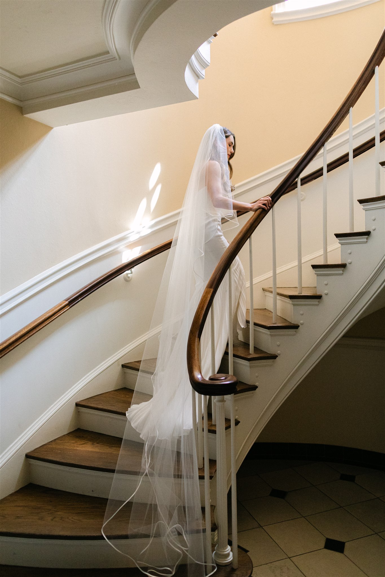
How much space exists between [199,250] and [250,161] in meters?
1.74

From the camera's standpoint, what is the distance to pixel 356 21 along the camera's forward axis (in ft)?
11.3

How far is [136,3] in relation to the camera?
1538 millimetres

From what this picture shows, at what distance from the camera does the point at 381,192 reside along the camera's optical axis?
309 cm

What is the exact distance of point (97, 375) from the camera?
2801mm

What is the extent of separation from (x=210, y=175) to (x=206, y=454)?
151 cm

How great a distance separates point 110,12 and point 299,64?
256 cm

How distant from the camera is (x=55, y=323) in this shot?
8.25ft

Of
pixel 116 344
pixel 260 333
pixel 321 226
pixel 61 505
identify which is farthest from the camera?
pixel 321 226

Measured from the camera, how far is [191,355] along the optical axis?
1.71 metres

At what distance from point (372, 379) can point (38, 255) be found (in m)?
2.88

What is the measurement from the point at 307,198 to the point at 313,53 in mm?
1299

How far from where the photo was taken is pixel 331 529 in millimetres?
2551

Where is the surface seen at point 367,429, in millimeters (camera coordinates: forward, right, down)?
(3475, 1517, 1225)

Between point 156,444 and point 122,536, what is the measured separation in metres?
0.42

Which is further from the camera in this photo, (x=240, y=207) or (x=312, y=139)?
(x=312, y=139)

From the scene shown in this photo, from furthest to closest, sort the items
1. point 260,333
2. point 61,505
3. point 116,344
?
point 116,344 > point 260,333 > point 61,505

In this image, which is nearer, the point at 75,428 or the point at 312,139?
the point at 75,428

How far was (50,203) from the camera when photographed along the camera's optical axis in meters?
2.47

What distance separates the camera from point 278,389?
2.40 meters

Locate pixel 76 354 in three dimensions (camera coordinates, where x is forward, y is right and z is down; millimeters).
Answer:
(2664, -770, 439)

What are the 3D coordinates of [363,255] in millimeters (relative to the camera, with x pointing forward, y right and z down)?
(2244, 958, -182)

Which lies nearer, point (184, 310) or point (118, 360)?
point (184, 310)
